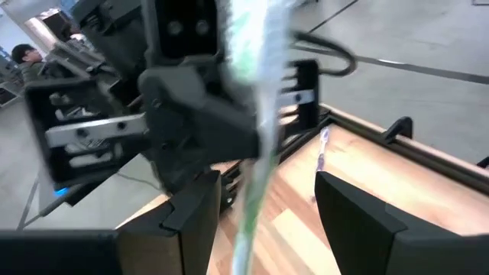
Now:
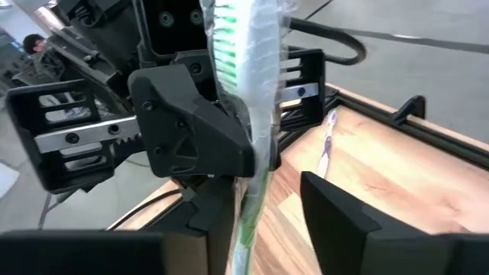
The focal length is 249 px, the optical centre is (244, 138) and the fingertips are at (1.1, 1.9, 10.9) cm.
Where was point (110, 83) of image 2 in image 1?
[113, 91]
